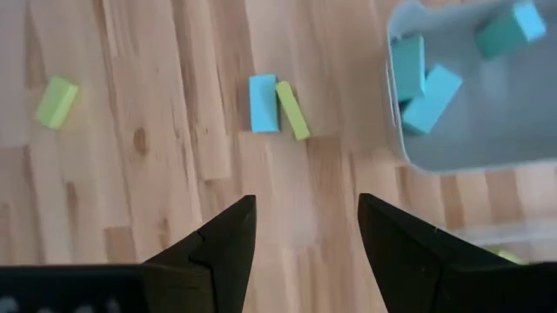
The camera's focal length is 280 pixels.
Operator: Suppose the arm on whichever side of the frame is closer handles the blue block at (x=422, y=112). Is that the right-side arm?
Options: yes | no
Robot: yes
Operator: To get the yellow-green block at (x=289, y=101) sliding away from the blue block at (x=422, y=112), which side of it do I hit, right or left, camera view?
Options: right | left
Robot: right
